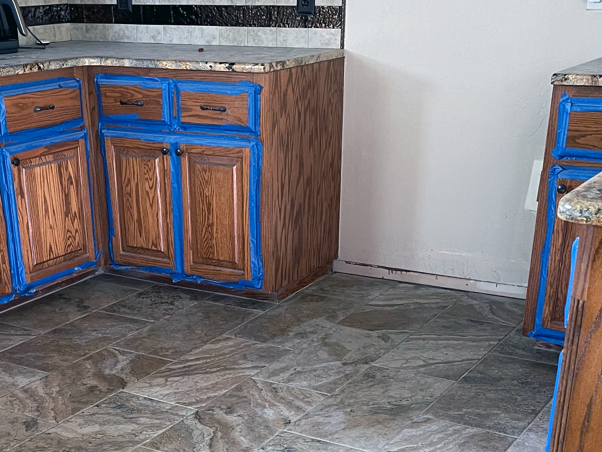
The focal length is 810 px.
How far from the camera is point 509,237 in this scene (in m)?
3.22

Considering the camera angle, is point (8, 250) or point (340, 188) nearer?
point (8, 250)

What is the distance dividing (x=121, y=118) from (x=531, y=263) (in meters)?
1.60

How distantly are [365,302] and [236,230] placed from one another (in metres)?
0.58

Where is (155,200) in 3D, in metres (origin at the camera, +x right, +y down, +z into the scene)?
(-0.57, -0.10, 3.16)

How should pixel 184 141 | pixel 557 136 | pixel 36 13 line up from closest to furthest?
1. pixel 557 136
2. pixel 184 141
3. pixel 36 13

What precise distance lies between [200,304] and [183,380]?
633 millimetres

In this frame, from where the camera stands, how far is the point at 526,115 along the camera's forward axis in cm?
308

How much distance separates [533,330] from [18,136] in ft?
6.25

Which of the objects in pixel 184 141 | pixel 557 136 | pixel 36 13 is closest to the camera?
pixel 557 136

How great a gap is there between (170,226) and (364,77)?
0.99 m

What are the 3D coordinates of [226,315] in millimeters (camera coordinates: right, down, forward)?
(-277, 334, 3033)

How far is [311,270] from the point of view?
337cm

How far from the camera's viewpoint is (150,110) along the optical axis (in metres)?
3.07

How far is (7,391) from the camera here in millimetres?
2441

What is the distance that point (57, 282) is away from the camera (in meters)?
3.19

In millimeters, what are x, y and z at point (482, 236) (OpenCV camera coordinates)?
(715, 38, 3266)

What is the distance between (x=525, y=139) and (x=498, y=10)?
0.49 meters

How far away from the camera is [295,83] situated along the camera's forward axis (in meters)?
3.01

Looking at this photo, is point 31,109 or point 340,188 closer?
point 31,109

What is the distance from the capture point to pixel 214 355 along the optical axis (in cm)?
271

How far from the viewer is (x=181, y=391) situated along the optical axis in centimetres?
246
